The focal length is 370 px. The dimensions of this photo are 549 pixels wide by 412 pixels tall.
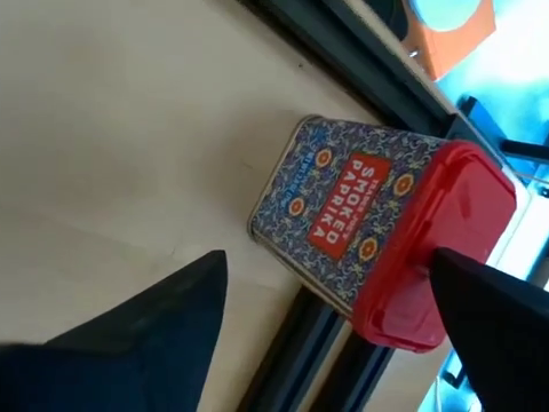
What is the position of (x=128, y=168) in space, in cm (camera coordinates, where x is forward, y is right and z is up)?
(14.0, -5.4, 1.4)

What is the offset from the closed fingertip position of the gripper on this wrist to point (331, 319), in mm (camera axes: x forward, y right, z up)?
(86, 14, -41)

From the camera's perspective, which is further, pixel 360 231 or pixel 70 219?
pixel 70 219

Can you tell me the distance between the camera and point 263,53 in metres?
0.150

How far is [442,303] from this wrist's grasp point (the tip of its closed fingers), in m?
0.032

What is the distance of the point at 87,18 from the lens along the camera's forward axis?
121mm

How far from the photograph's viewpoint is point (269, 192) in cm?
16.5

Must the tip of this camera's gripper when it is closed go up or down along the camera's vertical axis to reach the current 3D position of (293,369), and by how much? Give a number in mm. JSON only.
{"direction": "down", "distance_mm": 66}

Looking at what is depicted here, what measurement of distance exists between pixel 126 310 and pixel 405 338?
0.264ft

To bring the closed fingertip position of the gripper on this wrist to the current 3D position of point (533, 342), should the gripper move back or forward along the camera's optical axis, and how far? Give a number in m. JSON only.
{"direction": "back", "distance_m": 0.042}

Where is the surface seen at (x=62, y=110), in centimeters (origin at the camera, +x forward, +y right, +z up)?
(12.5, -7.0, 3.1)

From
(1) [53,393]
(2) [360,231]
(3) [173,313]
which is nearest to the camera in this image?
(1) [53,393]

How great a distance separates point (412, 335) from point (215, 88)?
113 mm

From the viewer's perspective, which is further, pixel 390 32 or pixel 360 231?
pixel 390 32

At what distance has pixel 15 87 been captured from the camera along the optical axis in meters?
0.118

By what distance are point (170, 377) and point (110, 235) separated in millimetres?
89

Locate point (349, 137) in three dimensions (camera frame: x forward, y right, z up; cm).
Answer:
(13.5, 2.8, 2.5)

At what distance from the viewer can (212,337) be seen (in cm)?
9.1

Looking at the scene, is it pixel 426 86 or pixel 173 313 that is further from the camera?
pixel 426 86

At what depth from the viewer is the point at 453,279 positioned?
92 mm

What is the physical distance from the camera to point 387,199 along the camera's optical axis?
11.0cm

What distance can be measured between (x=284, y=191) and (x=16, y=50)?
0.099 metres

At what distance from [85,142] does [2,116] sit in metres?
0.023

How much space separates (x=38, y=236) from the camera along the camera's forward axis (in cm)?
13.4

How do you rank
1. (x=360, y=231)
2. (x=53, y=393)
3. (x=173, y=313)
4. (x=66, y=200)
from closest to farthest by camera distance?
(x=53, y=393) < (x=173, y=313) < (x=360, y=231) < (x=66, y=200)

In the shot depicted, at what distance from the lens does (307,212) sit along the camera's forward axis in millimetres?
137
